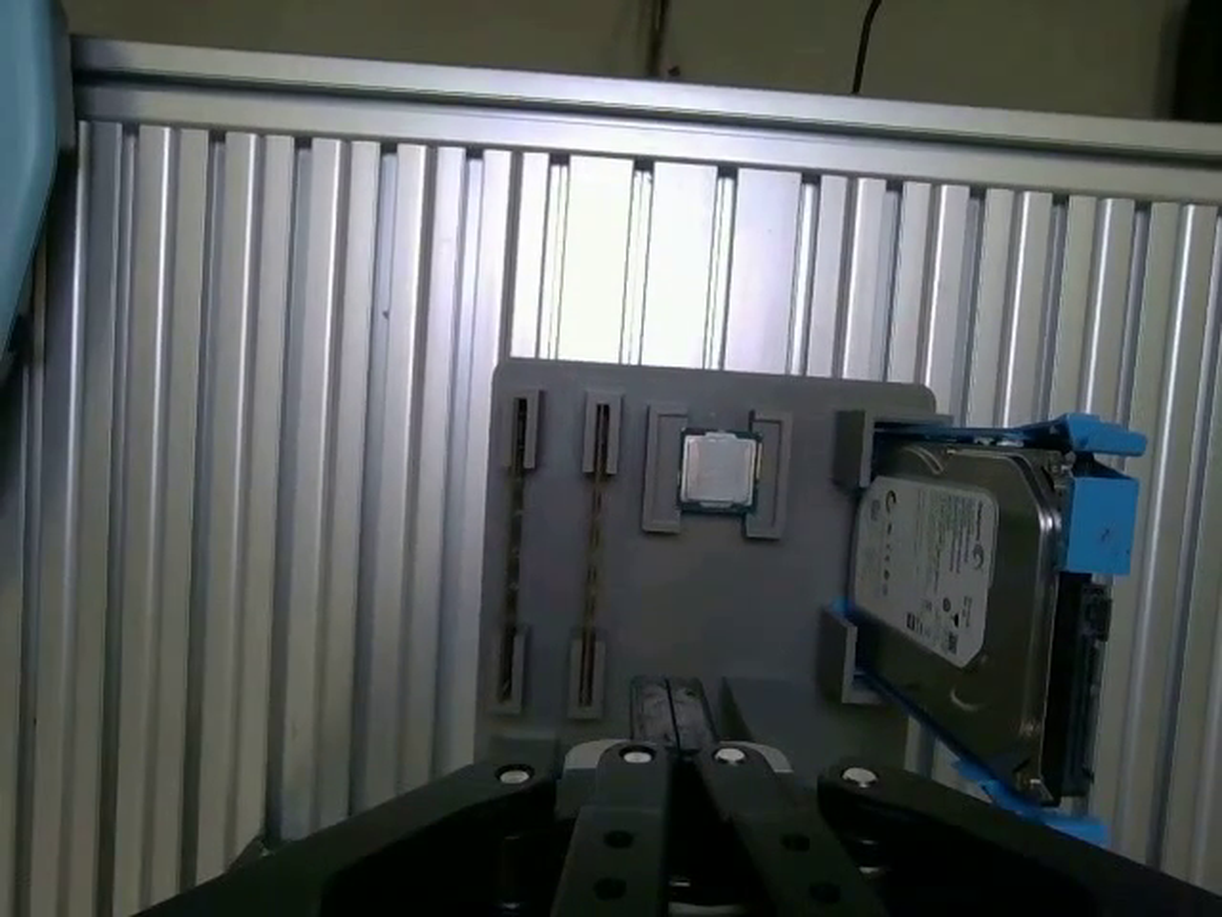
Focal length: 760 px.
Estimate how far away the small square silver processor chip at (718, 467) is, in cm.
33.8
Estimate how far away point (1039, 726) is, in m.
0.21
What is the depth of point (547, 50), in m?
0.36
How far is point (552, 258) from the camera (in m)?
0.35
